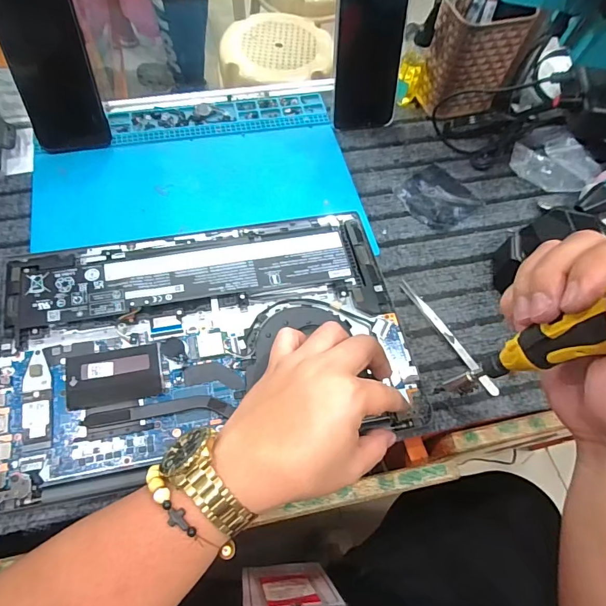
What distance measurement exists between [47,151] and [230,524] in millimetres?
449

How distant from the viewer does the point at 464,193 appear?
1.645ft

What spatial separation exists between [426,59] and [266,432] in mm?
494

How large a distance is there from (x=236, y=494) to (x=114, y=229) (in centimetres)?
30.6

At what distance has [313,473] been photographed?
249 millimetres

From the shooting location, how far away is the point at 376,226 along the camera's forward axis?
0.464m

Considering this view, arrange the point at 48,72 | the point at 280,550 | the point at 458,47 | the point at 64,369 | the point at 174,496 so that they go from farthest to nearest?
the point at 280,550 > the point at 458,47 > the point at 48,72 > the point at 64,369 > the point at 174,496

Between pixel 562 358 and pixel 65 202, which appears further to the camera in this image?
pixel 65 202

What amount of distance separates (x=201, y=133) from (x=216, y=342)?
28.0cm

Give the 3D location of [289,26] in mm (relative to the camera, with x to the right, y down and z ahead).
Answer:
(-49, -760, 1225)

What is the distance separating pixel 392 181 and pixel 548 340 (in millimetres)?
301

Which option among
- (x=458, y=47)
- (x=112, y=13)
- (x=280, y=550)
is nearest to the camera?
(x=458, y=47)

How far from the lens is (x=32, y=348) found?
0.331 meters

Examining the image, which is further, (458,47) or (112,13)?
(112,13)

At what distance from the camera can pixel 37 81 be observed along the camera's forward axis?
0.413 metres

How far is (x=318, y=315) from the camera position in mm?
380

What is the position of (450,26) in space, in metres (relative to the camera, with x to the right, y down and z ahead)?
(0.154, -0.293, 0.491)

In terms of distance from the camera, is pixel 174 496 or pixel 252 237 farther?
pixel 252 237

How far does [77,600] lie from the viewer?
21.1cm

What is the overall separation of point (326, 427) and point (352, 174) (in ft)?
1.085

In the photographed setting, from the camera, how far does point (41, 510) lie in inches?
11.12

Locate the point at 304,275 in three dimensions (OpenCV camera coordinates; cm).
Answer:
(-0.1, -2.4, 39.7)

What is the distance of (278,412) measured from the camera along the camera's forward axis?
0.262 metres
